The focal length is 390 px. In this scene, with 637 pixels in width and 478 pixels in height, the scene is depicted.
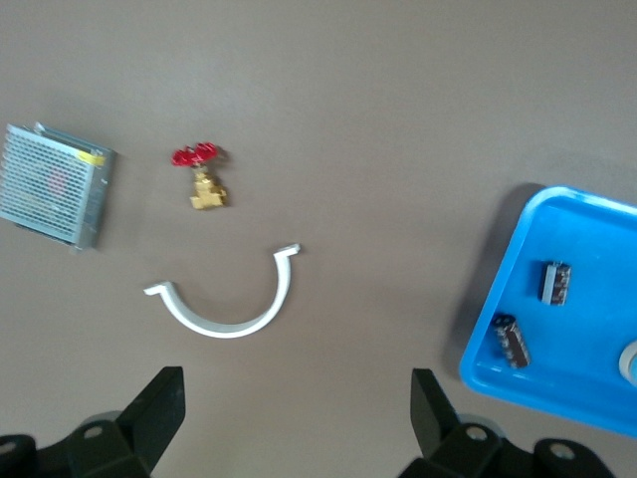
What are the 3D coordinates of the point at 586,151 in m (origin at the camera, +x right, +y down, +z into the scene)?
(0.302, -0.104, 0.436)

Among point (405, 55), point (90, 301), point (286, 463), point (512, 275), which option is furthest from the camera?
point (286, 463)

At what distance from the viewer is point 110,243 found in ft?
1.618

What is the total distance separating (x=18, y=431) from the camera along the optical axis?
1.852ft

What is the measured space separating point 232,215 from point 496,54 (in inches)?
13.85

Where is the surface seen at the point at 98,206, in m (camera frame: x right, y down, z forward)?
(-0.278, -0.045, 0.476)

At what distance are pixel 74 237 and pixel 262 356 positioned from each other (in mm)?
276

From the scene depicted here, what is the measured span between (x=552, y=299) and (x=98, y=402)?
0.619m

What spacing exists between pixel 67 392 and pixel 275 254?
38.0 centimetres

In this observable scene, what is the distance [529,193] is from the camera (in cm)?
45.0

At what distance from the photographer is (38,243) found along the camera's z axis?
19.65 inches

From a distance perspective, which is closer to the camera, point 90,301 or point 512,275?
point 512,275

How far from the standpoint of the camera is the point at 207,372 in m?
0.526

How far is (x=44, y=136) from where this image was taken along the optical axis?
43.4 cm

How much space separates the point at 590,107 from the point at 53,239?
25.43 inches

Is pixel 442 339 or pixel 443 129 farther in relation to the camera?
pixel 442 339

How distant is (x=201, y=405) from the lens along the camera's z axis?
0.538 meters

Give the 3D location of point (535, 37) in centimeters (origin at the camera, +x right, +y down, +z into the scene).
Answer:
(23.2, -22.3, 41.4)

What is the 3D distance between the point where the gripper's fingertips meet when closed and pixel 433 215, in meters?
0.344

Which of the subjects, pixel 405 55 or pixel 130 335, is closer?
pixel 405 55

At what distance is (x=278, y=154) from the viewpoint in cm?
45.6

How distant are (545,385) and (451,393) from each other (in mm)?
120

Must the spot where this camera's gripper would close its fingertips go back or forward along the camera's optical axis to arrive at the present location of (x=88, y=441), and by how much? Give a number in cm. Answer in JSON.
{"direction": "back", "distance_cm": 6.4}

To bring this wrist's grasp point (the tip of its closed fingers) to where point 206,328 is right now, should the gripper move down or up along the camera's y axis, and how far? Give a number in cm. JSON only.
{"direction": "down", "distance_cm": 4.6}

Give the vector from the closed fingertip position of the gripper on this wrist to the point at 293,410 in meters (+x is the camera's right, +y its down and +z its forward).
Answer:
(-0.029, 0.169, 0.367)

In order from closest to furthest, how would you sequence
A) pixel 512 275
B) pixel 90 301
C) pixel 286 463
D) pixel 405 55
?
pixel 405 55, pixel 512 275, pixel 90 301, pixel 286 463

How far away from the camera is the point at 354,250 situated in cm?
47.7
